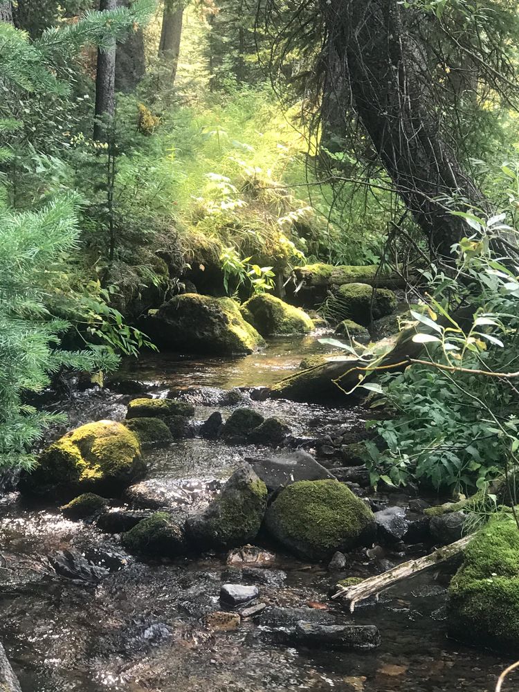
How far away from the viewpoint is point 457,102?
599 cm

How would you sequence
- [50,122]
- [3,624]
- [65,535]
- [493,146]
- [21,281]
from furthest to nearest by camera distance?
[50,122] → [493,146] → [65,535] → [3,624] → [21,281]

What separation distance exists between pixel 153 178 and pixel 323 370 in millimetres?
4399

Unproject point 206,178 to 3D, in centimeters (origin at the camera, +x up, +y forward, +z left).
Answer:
(336, 1205, 106)

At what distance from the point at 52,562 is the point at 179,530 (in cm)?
87

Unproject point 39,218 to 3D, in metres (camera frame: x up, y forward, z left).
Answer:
(0.53, 2.49, 0.92)

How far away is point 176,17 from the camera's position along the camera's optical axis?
67.3 ft

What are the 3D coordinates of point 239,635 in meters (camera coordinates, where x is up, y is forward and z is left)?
(-1.59, 3.29, 0.11)

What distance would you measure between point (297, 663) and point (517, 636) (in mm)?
1118

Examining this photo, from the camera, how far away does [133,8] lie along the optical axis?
8.69 feet

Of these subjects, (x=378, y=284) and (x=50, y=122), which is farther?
(x=378, y=284)

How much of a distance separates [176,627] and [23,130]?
717cm

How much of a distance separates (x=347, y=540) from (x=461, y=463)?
114 cm

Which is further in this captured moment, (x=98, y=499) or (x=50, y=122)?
(x=50, y=122)

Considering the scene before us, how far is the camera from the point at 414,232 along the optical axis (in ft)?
21.8

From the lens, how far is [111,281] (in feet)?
26.3

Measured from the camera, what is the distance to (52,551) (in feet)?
13.7

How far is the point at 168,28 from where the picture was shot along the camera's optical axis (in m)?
21.0

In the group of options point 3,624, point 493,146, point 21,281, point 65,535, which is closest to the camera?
point 21,281

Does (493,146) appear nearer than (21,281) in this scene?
No

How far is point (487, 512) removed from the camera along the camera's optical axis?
3951mm

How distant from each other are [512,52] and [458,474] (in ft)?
14.5

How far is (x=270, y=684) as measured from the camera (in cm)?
287
